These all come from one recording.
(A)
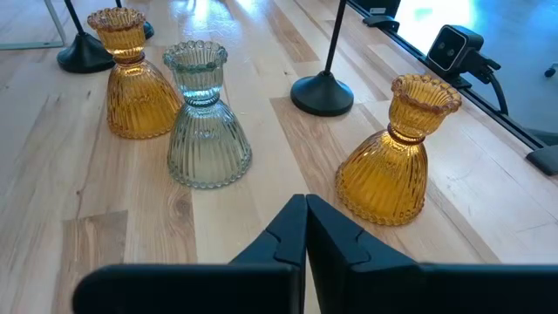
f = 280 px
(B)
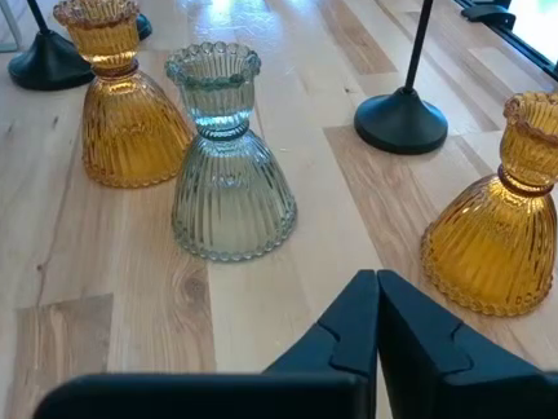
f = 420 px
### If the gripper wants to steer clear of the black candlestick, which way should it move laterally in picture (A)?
right

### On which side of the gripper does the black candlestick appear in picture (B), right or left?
left

